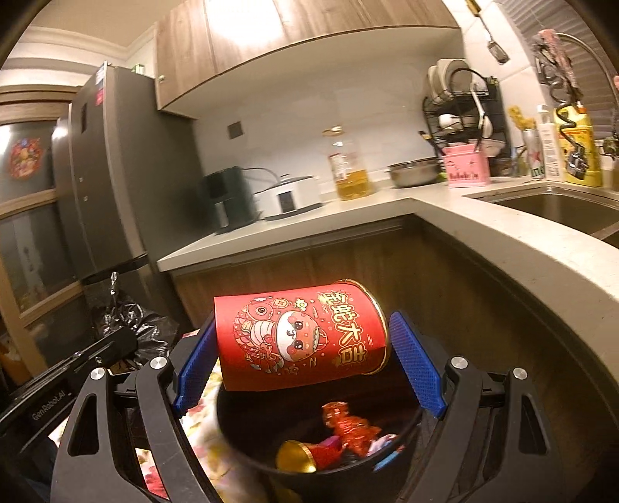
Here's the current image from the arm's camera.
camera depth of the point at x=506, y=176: 65 cm
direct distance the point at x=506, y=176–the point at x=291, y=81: 116 cm
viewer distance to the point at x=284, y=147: 120 cm
